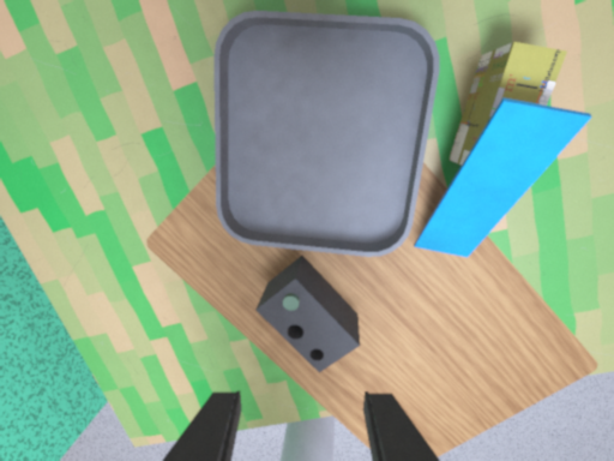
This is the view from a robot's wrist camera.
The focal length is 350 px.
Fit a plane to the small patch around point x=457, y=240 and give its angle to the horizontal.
35°
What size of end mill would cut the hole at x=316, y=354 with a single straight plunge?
0.6 inches
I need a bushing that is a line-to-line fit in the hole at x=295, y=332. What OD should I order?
0.7 inches
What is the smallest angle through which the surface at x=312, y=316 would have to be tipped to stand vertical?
90°
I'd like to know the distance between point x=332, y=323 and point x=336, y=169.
6.5 inches
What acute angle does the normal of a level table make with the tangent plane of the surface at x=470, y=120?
0°
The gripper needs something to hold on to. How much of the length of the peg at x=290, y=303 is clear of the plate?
0.3 inches
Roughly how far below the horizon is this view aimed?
71°
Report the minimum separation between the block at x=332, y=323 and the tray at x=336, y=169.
0.7 inches
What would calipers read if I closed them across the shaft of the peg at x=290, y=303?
0.7 inches
